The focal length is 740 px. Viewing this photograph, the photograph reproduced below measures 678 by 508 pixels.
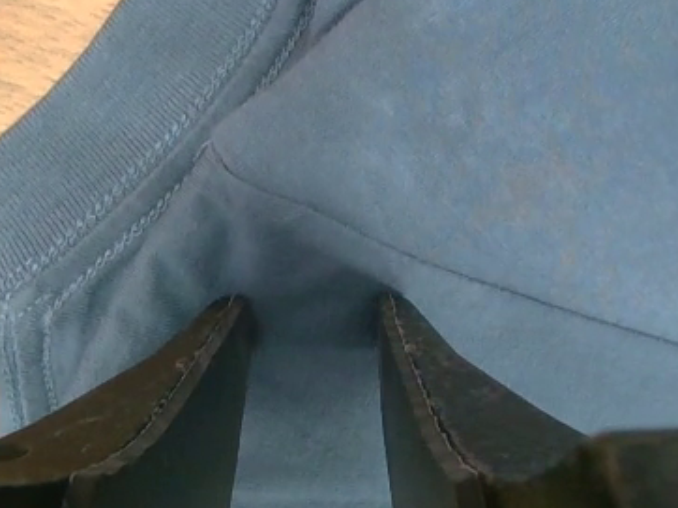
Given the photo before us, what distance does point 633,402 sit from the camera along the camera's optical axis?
0.555ft

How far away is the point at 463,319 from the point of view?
158 mm

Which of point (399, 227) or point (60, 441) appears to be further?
point (399, 227)

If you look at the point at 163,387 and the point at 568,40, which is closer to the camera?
the point at 163,387

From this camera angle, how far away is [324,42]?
13.7 cm

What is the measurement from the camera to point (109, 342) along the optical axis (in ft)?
0.503

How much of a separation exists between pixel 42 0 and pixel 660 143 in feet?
0.402

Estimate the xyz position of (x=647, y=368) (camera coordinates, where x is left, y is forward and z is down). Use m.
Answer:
(-0.070, 0.166, 0.026)

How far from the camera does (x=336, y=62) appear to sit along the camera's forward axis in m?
0.138

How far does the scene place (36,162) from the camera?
0.140m

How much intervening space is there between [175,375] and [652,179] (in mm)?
105

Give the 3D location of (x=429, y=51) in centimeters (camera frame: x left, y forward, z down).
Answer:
(-1.7, 13.8, -3.9)

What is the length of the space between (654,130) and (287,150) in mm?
74

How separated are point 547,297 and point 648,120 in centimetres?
4.2

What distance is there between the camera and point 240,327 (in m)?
0.141

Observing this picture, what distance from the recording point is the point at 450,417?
86 millimetres

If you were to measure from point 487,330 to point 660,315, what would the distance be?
0.038m

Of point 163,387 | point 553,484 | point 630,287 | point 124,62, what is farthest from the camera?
point 630,287

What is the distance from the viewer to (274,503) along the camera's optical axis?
0.564ft

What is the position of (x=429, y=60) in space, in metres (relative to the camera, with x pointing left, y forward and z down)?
(-0.017, 0.139, -0.037)

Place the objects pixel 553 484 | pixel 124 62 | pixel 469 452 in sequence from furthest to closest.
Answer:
pixel 124 62 > pixel 469 452 > pixel 553 484

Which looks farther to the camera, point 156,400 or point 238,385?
point 238,385
